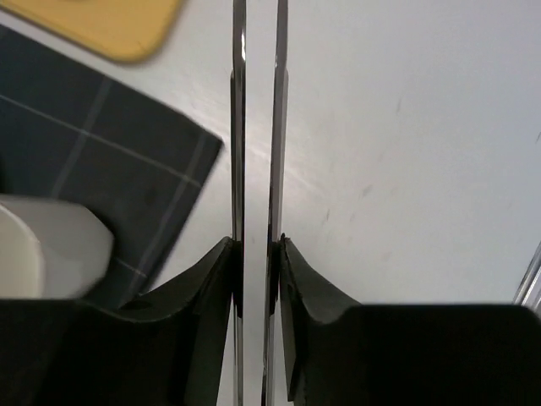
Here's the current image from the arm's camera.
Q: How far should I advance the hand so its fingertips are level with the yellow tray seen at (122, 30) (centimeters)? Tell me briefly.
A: Roughly 20.6 cm.
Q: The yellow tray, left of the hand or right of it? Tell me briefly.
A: Confirmed: left.
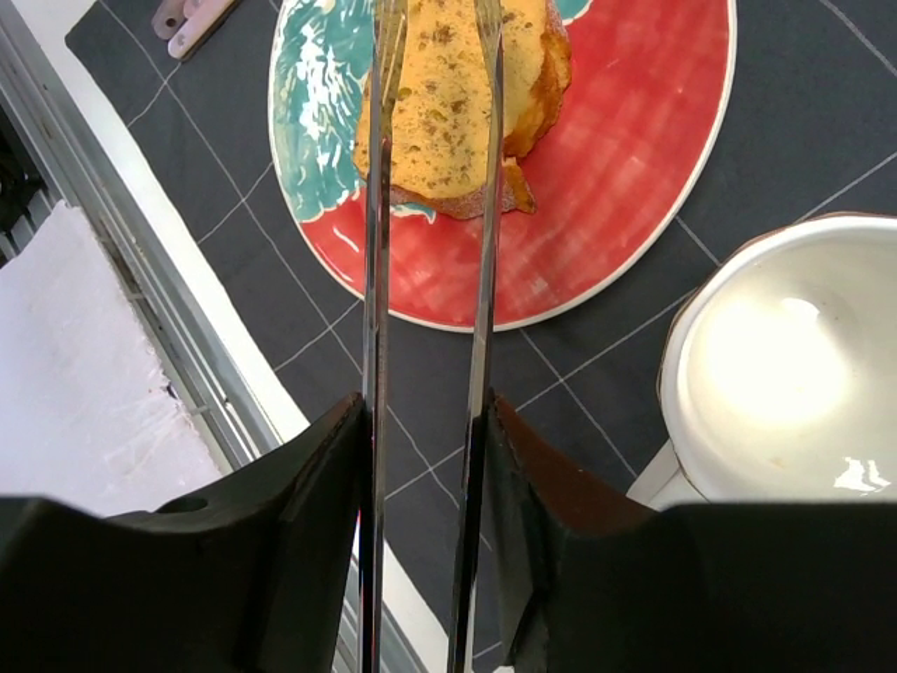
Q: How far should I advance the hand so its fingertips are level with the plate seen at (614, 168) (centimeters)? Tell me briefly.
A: Roughly 12.3 cm.
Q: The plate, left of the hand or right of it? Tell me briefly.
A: Confirmed: right.
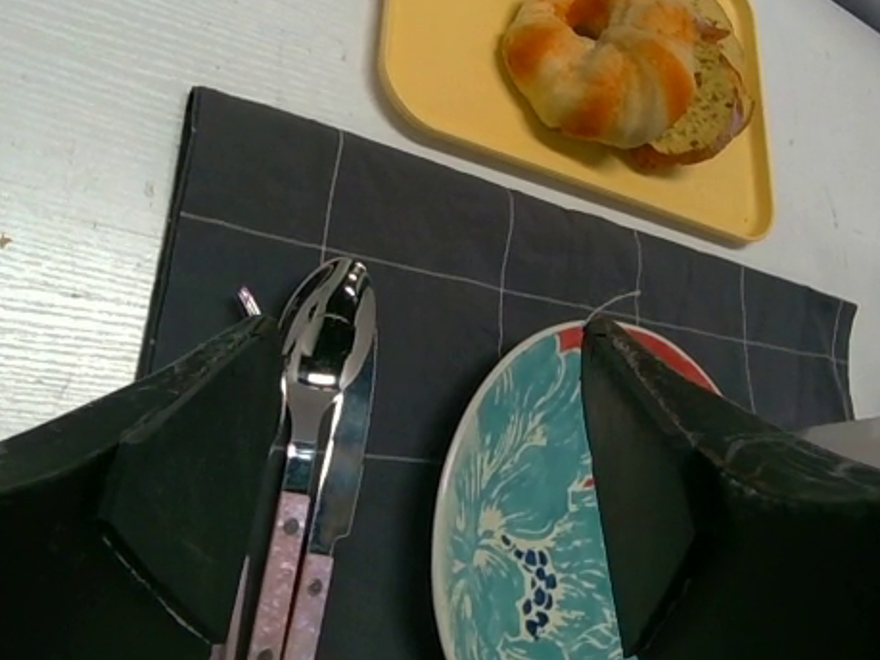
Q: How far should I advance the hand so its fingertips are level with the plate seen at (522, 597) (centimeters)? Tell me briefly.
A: Roughly 1.0 cm.
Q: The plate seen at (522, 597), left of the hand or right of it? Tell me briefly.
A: Confirmed: right.
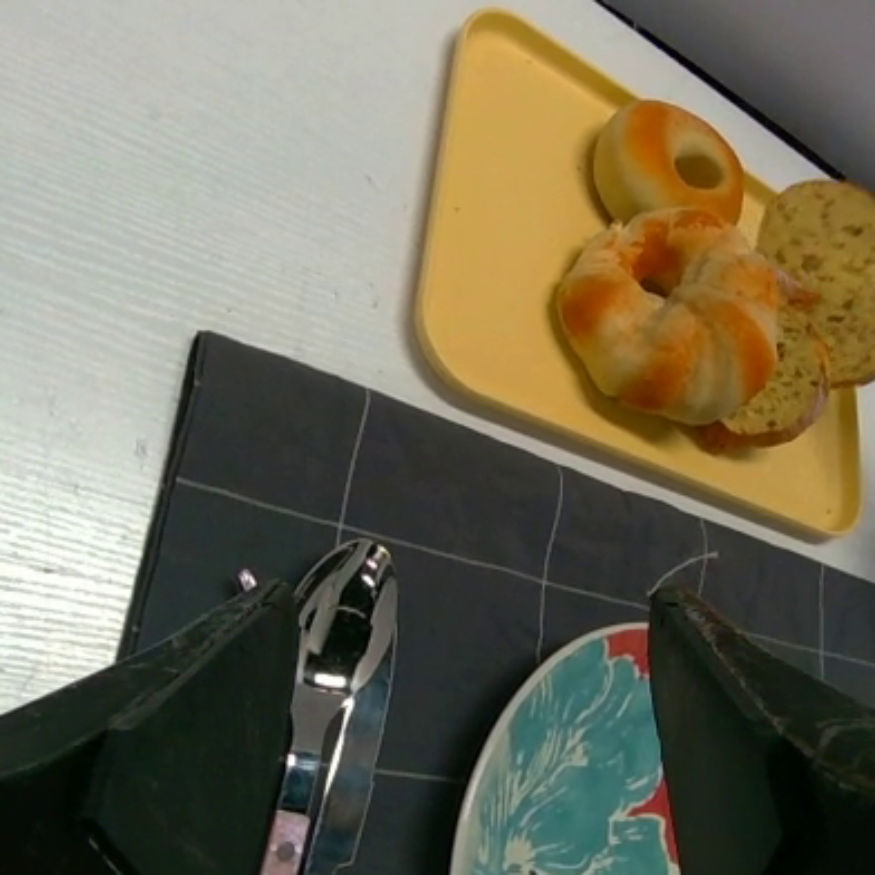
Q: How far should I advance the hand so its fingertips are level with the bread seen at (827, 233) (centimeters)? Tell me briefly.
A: Roughly 32.9 cm.
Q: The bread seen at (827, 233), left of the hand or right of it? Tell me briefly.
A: Confirmed: right.
